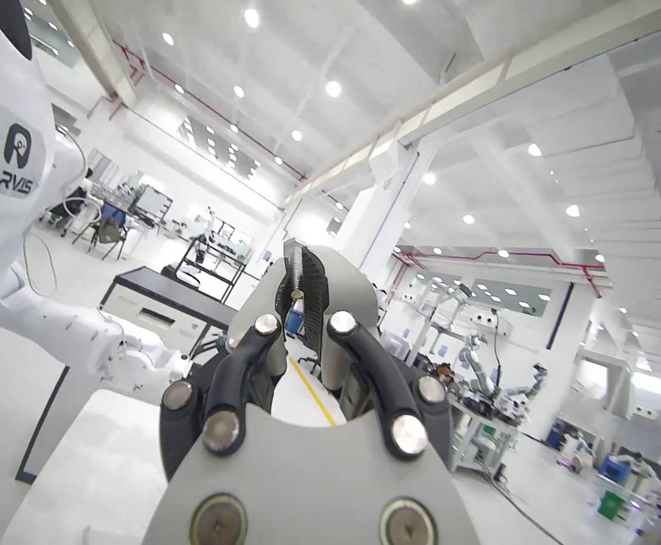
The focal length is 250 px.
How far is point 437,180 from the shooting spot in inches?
196.54

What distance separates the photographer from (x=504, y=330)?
5512mm

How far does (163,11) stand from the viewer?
14.615 ft

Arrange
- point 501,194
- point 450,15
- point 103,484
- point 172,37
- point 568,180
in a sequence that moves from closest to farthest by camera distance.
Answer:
point 103,484 < point 450,15 < point 568,180 < point 501,194 < point 172,37

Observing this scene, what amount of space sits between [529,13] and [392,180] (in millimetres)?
2530

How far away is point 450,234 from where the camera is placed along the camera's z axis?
6283mm

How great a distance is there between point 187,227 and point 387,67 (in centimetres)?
565.9

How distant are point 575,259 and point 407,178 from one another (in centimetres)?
391.2

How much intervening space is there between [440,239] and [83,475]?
7381 mm

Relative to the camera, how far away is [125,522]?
15.61 inches

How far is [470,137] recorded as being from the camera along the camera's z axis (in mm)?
3718

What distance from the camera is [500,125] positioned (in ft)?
11.020

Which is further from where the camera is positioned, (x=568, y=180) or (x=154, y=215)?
(x=154, y=215)

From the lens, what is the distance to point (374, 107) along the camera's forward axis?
15.029 feet

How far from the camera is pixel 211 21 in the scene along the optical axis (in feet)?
14.186

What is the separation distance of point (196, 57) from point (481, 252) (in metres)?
8.164

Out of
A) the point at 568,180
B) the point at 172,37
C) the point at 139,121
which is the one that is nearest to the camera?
the point at 568,180

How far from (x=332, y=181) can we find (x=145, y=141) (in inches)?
194.21

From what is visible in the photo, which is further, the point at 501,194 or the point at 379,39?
the point at 501,194

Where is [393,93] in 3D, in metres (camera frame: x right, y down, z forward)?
(1.322, -2.932, 4.170)

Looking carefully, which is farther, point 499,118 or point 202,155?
point 202,155

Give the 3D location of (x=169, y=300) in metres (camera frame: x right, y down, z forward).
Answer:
(-0.610, 0.152, 1.024)

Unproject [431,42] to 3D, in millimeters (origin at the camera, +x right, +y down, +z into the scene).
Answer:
(1646, -3168, 3339)
